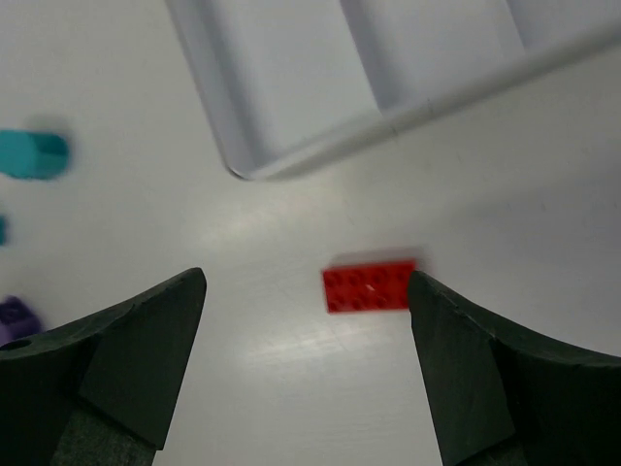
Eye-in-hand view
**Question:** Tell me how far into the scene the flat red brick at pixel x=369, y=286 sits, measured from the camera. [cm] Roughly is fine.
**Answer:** 26 cm.

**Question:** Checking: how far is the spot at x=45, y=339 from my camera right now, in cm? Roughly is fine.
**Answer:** 8 cm.

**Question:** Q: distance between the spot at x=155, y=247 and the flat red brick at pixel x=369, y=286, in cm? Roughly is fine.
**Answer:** 19 cm.

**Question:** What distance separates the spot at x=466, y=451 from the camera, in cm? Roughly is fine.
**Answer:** 9 cm.

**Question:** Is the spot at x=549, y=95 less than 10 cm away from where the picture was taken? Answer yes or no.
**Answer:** No.

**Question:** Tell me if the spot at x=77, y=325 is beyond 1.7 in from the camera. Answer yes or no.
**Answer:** Yes.

